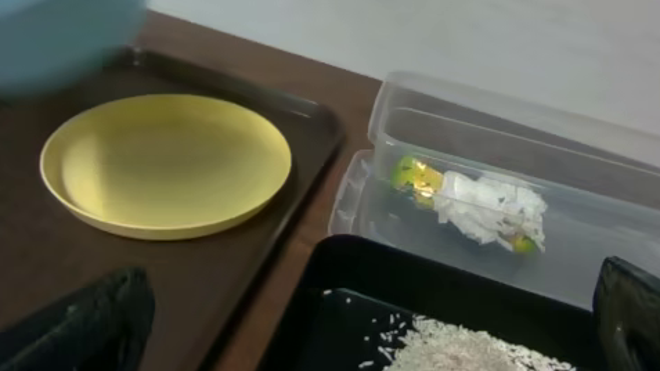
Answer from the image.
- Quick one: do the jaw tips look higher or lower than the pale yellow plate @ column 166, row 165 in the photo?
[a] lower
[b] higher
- [a] lower
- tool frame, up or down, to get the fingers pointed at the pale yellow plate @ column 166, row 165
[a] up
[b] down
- [b] down
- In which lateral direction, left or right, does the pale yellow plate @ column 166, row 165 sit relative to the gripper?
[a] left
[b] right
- [a] left
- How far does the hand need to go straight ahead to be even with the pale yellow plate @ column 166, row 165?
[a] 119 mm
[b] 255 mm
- [b] 255 mm
